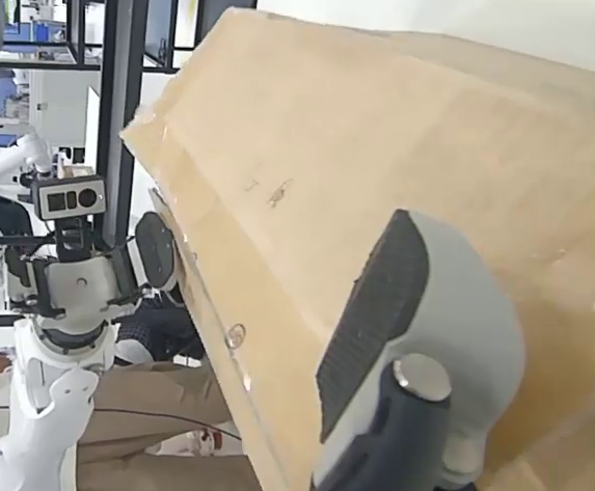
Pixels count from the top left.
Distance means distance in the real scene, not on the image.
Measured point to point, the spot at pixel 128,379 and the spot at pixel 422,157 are 93.9 centimeters apart.
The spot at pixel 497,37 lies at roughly 35.8 centimeters from the camera.
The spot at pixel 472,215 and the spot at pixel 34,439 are 50.3 centimeters apart.
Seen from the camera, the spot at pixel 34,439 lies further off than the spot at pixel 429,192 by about 31.7 centimeters.
